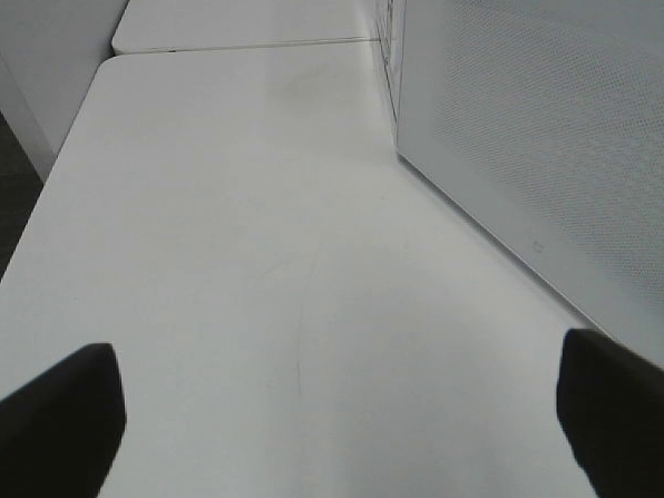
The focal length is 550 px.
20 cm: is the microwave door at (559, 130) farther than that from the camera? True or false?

True.

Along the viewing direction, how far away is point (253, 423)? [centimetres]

Approximately 37.9 cm.

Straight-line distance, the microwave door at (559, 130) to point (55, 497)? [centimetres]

Approximately 33.7 cm.

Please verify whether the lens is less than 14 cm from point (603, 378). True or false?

True.

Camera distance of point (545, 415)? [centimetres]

Approximately 37.4 cm.

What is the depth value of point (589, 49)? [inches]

Approximately 11.9 in.

